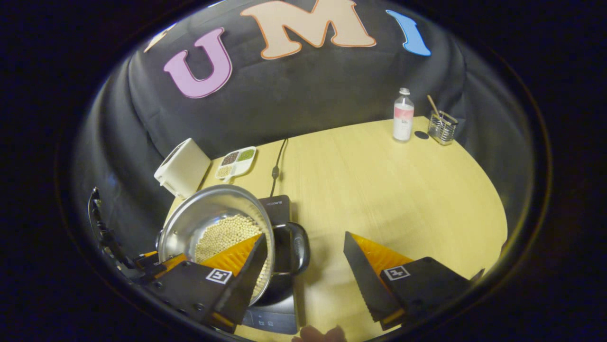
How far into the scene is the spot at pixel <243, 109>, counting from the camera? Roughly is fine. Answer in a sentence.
It's 18 in away.

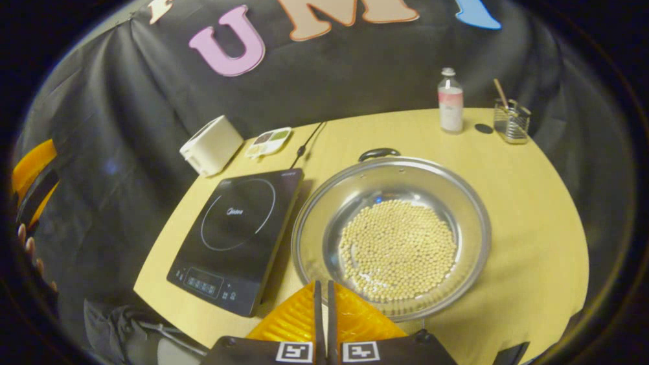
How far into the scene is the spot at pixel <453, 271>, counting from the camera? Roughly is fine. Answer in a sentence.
It's 8 in away.

